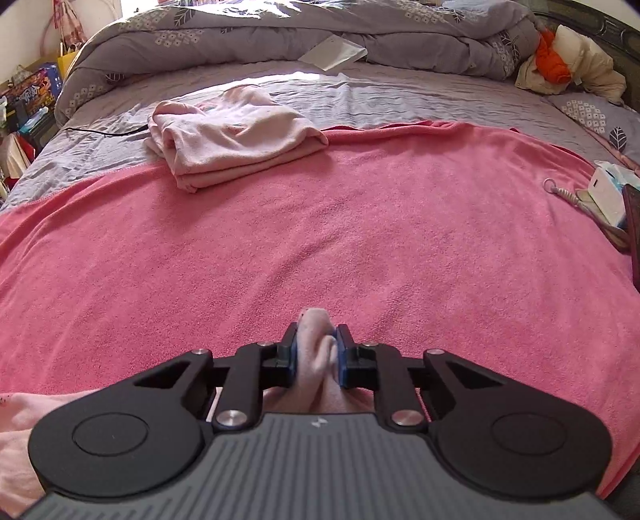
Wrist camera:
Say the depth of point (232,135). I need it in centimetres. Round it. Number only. 33
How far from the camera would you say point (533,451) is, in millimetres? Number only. 44
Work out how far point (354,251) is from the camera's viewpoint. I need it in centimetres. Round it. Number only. 24
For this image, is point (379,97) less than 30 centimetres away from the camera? no
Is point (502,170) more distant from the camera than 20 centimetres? yes
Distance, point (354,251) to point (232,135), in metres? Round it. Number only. 0.21
